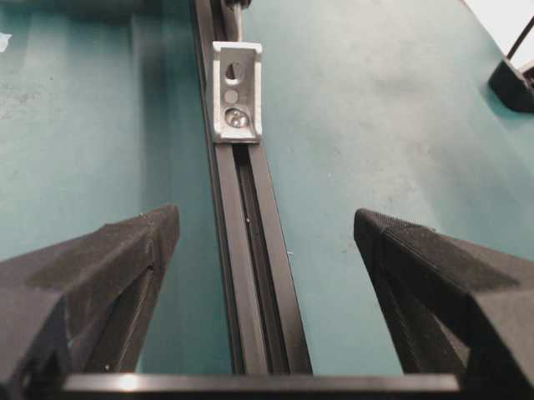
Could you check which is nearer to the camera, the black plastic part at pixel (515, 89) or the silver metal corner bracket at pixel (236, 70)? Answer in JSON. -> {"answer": "silver metal corner bracket"}
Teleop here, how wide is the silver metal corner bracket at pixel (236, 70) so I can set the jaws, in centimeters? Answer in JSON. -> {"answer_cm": 1.8}
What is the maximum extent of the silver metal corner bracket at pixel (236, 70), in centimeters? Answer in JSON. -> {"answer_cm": 3.8}
